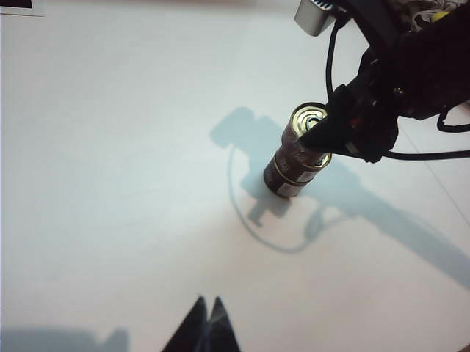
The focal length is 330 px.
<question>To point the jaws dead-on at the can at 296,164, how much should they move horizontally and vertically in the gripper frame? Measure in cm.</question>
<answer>7 right, then 8 down</answer>
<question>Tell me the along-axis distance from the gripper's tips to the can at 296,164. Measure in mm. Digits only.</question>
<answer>251</answer>
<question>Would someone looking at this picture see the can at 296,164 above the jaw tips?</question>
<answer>yes</answer>
